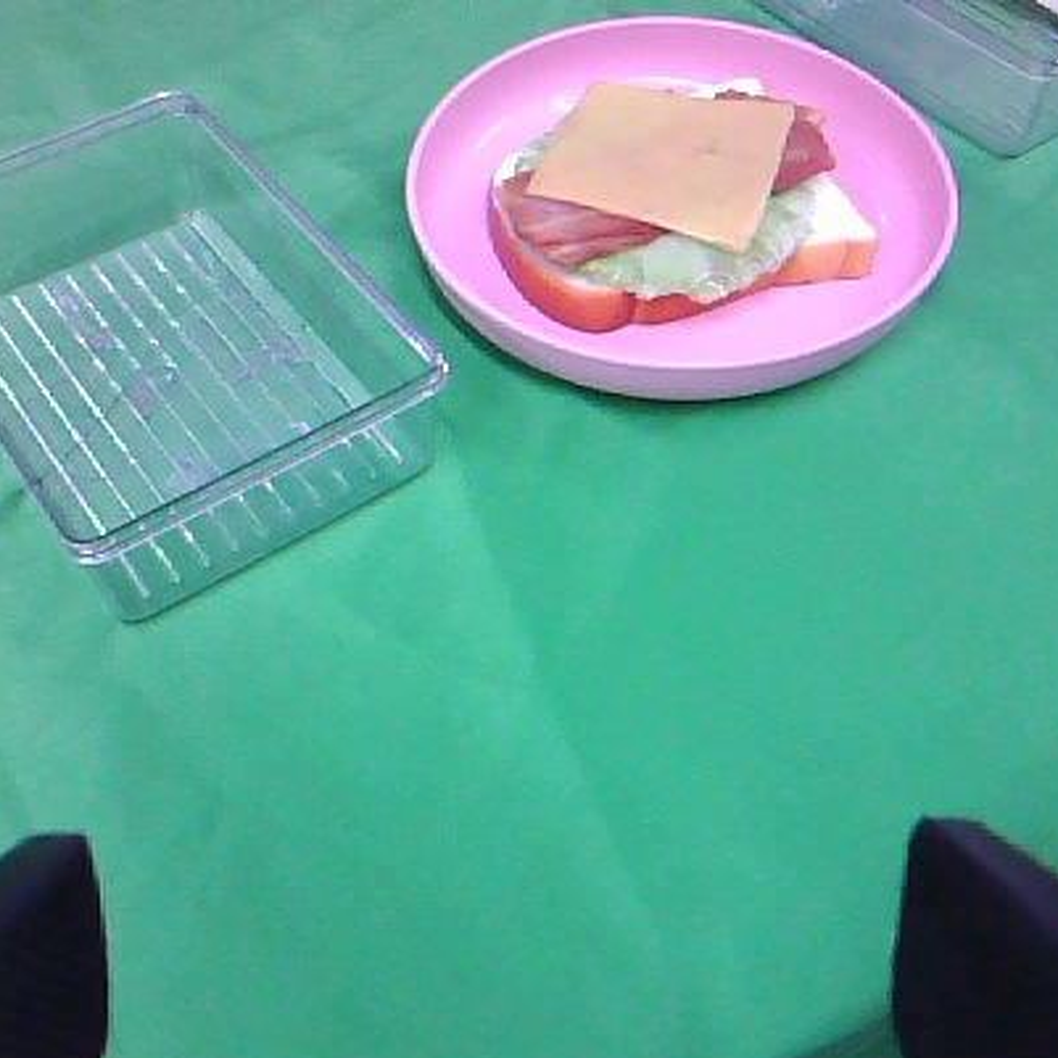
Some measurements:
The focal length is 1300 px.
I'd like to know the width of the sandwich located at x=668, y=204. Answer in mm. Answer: About 135 mm.
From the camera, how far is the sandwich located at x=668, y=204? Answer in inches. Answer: About 19.4 in.
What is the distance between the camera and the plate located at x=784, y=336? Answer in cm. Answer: About 49.0 cm.
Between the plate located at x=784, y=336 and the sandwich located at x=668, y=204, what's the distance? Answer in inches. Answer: About 2.6 in.
